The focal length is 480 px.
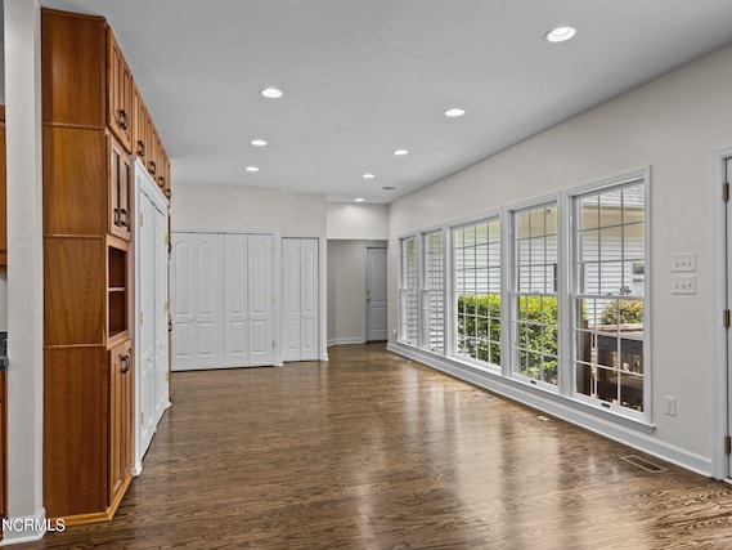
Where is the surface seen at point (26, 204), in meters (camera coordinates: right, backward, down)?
(-1.69, -2.39, -0.35)

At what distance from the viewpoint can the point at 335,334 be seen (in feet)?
32.5

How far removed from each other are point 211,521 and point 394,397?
9.69 ft

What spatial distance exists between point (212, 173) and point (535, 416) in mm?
4794

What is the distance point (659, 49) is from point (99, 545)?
4205mm

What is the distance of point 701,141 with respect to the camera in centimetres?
320

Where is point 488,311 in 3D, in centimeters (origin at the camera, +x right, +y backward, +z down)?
(150, -598, 44)

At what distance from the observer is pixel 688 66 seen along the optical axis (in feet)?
10.7

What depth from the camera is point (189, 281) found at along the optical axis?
686 centimetres

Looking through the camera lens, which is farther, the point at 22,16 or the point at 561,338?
the point at 561,338

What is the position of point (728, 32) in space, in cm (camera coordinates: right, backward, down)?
(212, -285, -141)

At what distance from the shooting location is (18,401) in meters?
2.37

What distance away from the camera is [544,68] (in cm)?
331

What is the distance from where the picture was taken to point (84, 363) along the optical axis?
2556 millimetres

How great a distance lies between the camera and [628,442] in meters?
3.77

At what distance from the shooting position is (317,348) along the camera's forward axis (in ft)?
25.6

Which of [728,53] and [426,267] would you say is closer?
[728,53]

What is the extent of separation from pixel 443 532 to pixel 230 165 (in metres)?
4.80

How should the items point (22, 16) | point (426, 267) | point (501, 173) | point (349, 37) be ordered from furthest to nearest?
1. point (426, 267)
2. point (501, 173)
3. point (349, 37)
4. point (22, 16)

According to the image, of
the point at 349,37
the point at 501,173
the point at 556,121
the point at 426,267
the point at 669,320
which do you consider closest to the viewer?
the point at 349,37

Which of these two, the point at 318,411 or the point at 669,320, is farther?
the point at 318,411

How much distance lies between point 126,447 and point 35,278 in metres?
1.26

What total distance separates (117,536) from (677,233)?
3.89 m
